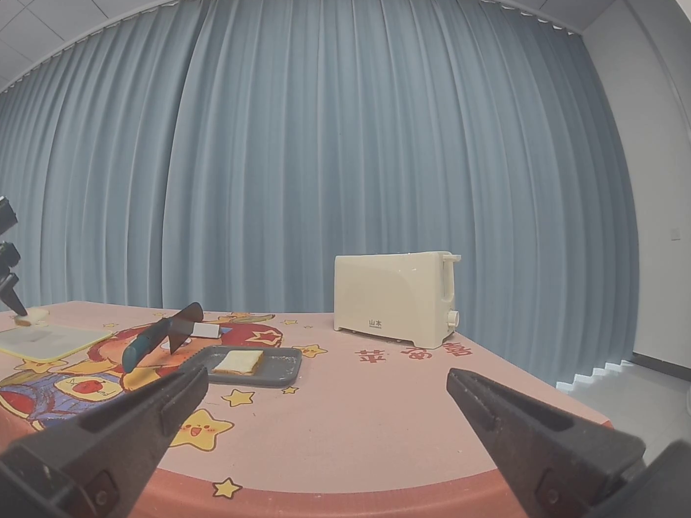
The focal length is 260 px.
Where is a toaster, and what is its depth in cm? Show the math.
Location: (400, 297)
Edges: (395, 339), (397, 254)
Apparent span = sqrt((397 - 395)**2 + (339 - 254)**2) = 85 px
Physical span ~ 15.0 cm
Depth = focal length * physical span / apparent span = 260 * 15.0 / 85 = 45.9 cm
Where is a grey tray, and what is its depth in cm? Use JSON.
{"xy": [278, 367], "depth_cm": 33.1}
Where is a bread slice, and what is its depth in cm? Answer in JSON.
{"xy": [239, 362], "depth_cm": 32.6}
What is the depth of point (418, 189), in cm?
124.8
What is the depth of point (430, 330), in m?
0.393
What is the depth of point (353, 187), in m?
1.236
